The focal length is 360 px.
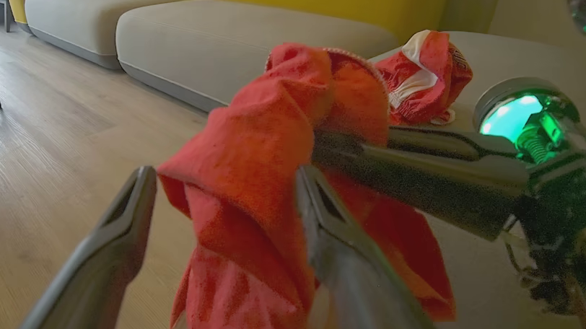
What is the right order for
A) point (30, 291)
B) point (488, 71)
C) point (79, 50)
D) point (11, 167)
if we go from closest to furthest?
point (30, 291) < point (488, 71) < point (11, 167) < point (79, 50)

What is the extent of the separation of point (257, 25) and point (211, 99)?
301 mm

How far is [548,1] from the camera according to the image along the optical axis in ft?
4.319

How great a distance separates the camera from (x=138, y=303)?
2.208 ft

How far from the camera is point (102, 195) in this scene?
91.0cm

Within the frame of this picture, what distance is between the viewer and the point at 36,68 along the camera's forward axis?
5.359 ft

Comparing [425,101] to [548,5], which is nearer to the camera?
[425,101]

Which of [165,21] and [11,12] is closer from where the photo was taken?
[165,21]

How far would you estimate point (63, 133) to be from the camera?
1143mm

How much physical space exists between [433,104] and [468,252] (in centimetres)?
19.0

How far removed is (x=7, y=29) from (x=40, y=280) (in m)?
2.542

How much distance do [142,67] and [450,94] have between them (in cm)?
125.3

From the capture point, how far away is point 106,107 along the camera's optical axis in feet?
4.377

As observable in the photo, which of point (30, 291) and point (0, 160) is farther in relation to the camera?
point (0, 160)

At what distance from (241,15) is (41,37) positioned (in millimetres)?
1581

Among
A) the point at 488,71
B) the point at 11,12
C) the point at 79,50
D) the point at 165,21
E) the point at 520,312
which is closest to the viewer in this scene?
the point at 520,312

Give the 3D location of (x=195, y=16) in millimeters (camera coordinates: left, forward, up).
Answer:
(376, 1288, 577)

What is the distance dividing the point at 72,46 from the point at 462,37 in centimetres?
184.3

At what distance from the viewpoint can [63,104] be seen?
1327 mm

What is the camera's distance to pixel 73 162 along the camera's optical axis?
3.338 feet

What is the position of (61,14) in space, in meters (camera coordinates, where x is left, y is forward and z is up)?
(1.250, 1.665, 0.812)

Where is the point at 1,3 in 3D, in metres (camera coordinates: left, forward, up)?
(2.159, 2.184, 1.197)

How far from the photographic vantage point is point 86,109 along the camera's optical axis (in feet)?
4.304
